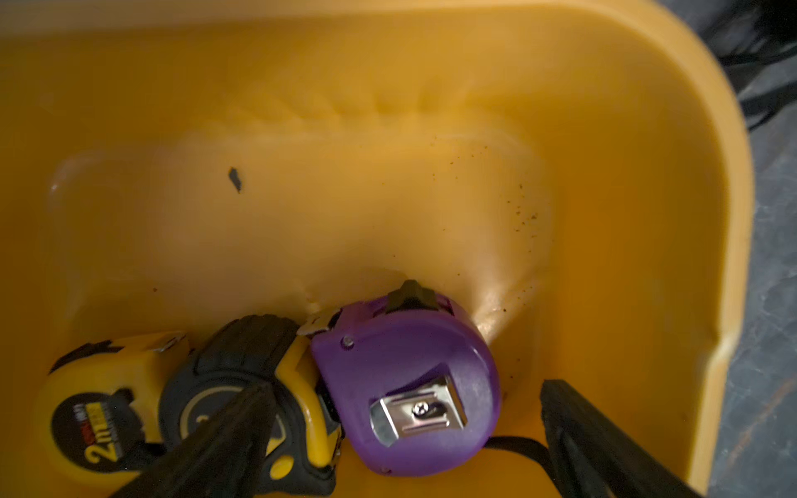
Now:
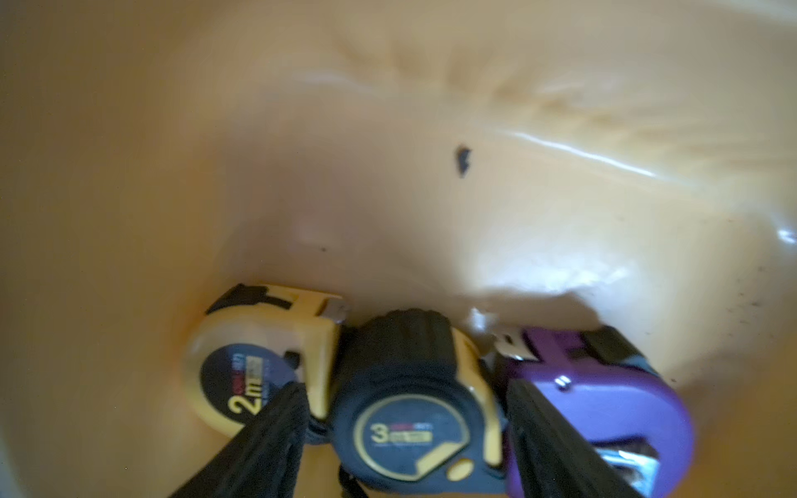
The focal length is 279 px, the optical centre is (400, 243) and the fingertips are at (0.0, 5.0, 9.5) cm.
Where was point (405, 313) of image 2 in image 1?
[232, 323]
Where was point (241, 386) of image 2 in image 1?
[91, 435]
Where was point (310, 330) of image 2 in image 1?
[132, 364]
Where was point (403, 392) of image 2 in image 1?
[206, 390]
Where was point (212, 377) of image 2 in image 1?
[63, 434]
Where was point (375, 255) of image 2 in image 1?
[199, 282]
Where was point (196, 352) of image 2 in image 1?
[42, 414]
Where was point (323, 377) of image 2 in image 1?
[155, 403]
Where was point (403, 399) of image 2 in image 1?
[208, 394]
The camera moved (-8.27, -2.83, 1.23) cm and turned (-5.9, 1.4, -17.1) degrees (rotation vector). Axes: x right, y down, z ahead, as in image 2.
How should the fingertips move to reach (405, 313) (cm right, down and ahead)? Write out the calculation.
In image 1: (232, 323)
Lens distortion: small
Corrected for the turn = (232, 323) rotated by (5.9, -1.4, 17.1) degrees = (213, 241)
Disparity in x = 213 - 405 = -192 px
Pixels from centre = 213 - 400 = -187 px
Depth = (focal length * move right - pixels from centre * move ahead) / disparity = (279 * (-8.27) - (-187) * 1.23) / (-192) = (-2307.33 - (-230.01)) / (-192) = -2077.32 / (-192) = 10.8 cm
Right of the camera = (x - centre x) * depth / focal length = (405 - 400) * 10.8 / 279 = 0.2 cm
Down from the camera = (y - centre y) * depth / focal length = (313 - 243) * 10.8 / 279 = 2.7 cm
From the fingertips = (right, down, depth) - fingertips = (0.2, 2.7, 10.8) - (0.0, 5.0, 9.5) = (0.2, -2.3, 1.3) cm
Would closing now pinch that exact spot? no
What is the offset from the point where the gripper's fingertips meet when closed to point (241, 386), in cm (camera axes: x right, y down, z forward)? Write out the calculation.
In image 1: (91, 435)
Lens distortion: small
Corrected for the turn = (91, 435) rotated by (5.9, -1.4, 17.1) degrees = (52, 305)
Disparity in x = 52 - 241 = -189 px
Pixels from centre = 52 - 400 = -348 px
Depth = (focal length * move right - pixels from centre * move ahead) / disparity = (279 * (-8.27) - (-348) * 1.23) / (-189) = (-2307.33 - (-428.04)) / (-189) = -1879.29 / (-189) = 9.9 cm
Right of the camera ~ -5.7 cm
Down from the camera ~ 4.8 cm
From the fingertips = (right, down, depth) - fingertips = (-5.7, 4.8, 9.9) - (0.0, 5.0, 9.5) = (-5.7, -0.2, 0.4) cm
Would closing now pinch that exact spot? no
